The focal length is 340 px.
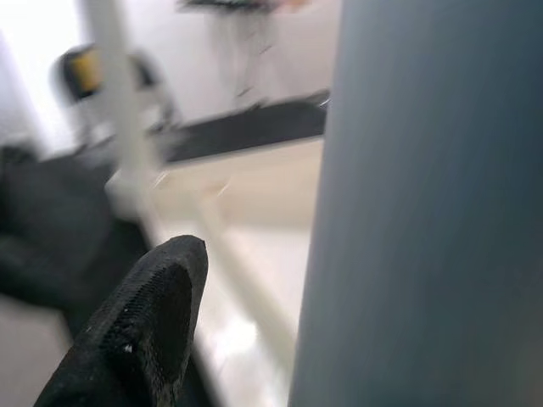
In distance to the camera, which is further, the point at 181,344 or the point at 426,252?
the point at 181,344

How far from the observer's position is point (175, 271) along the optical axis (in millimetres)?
80

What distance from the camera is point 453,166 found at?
0.046 metres

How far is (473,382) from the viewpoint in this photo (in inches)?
2.13

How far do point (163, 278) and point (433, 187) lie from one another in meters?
0.057

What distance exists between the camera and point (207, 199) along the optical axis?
0.382 meters

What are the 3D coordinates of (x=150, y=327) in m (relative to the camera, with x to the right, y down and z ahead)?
(-0.024, 0.025, 0.067)

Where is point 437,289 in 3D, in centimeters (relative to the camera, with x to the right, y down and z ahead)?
(2.5, 1.3, 5.1)

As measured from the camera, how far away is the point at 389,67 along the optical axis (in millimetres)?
51

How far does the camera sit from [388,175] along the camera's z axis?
53mm

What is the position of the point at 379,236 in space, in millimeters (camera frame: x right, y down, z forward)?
(18, 6, 56)

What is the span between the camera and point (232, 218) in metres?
0.374

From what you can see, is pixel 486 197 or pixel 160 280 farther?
pixel 160 280

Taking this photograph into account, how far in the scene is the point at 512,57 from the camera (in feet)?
0.134

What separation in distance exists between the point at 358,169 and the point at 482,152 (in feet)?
0.063

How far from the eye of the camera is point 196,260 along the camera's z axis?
91mm

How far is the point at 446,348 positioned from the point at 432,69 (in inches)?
1.65

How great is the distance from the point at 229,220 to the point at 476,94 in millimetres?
337

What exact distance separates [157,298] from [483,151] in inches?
2.49

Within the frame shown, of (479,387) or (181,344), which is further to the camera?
(181,344)
